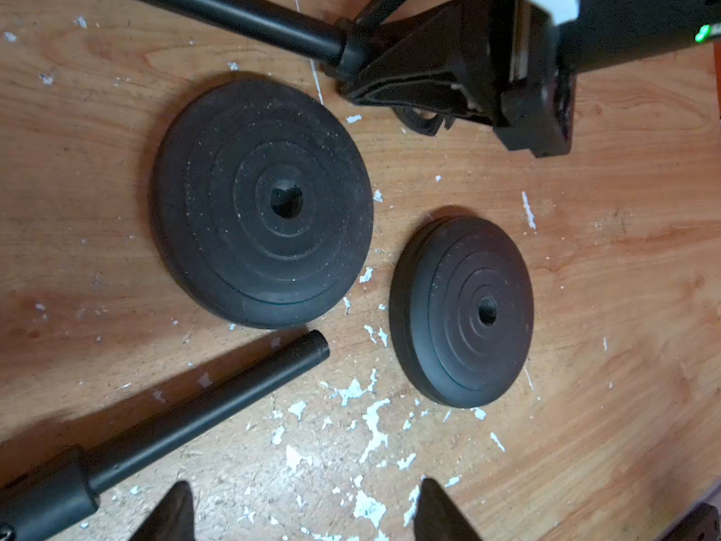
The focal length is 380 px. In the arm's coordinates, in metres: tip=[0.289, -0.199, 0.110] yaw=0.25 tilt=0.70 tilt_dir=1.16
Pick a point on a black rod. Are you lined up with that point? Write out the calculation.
Black rod: pixel (141, 445)
Spot straight below the gripper: (221, 419)
Error right in the image: about -0.032 m
Error up in the image: about -0.005 m
Image right, in the arm's axes = (cos(yaw), sin(yaw)) = (cos(0.25), sin(0.25)) = (0.969, 0.247)
Image up, in the arm's axes = (-sin(yaw), cos(yaw)) = (-0.247, 0.969)
Move = error right * image right + error up * image up = -0.032 * (0.969, 0.247) + (-0.005) * (-0.247, 0.969) = (-0.030, -0.013) m
Target = tip + move = (0.289, -0.199) + (-0.030, -0.013) = (0.259, -0.212) m
Length of the move = sqrt((-0.030)^2 + (-0.013)^2) = 0.033 m
Lined up (within 0.02 m)? 0.033 >= 0.02, so no
